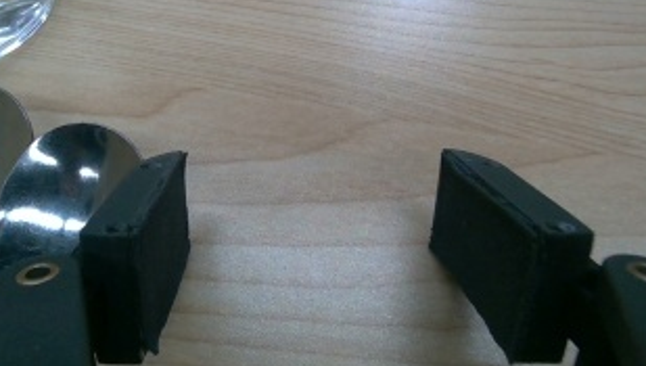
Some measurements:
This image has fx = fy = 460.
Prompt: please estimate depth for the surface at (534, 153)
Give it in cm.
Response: The camera is 12.5 centimeters from the surface at (534, 153).

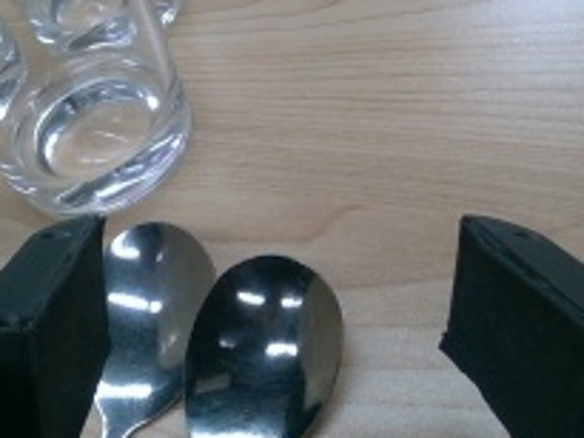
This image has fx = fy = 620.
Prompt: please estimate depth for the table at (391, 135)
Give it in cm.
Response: The camera is 18.7 centimeters from the table at (391, 135).

